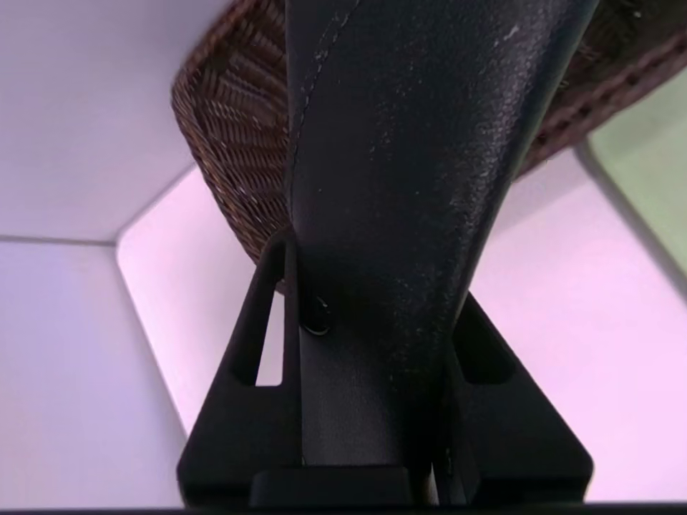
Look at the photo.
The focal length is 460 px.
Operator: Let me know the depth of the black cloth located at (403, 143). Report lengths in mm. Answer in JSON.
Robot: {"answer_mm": 69}
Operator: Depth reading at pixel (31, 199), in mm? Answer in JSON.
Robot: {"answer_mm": 381}
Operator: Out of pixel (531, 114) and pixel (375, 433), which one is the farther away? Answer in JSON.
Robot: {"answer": "pixel (375, 433)"}
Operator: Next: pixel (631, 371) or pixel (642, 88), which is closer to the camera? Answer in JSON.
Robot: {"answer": "pixel (642, 88)"}
